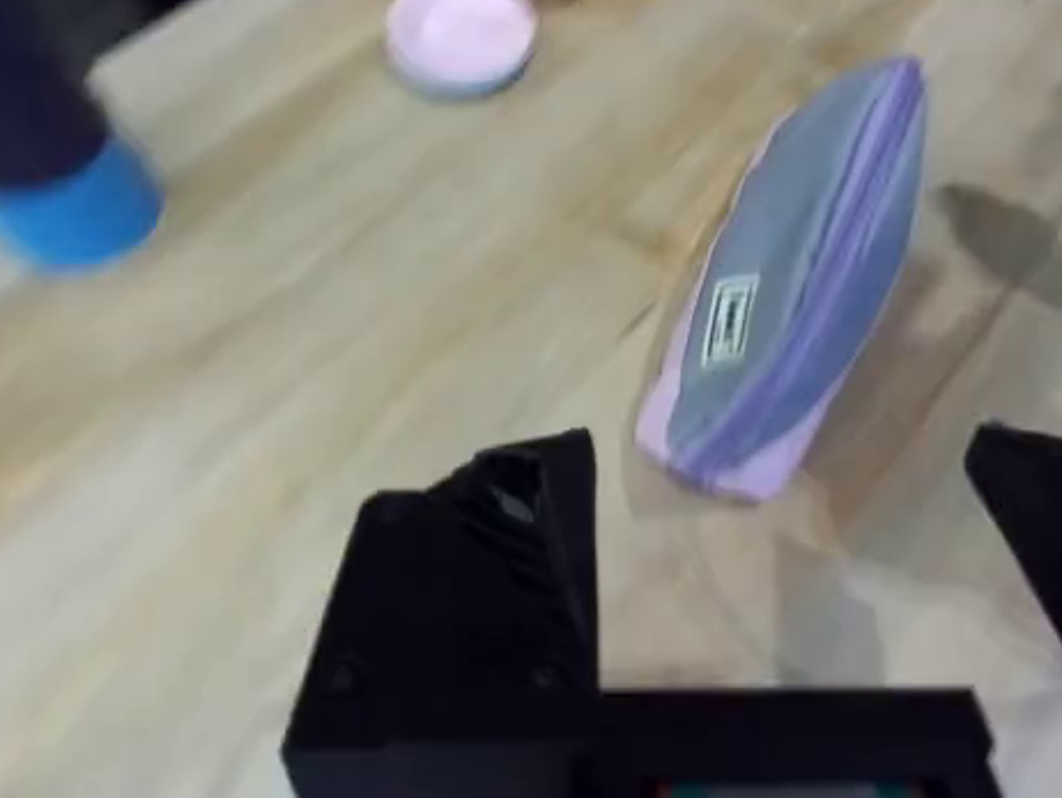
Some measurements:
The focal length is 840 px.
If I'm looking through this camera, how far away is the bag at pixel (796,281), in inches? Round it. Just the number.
12
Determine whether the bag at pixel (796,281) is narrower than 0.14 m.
yes
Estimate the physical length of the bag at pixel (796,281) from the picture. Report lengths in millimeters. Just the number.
208
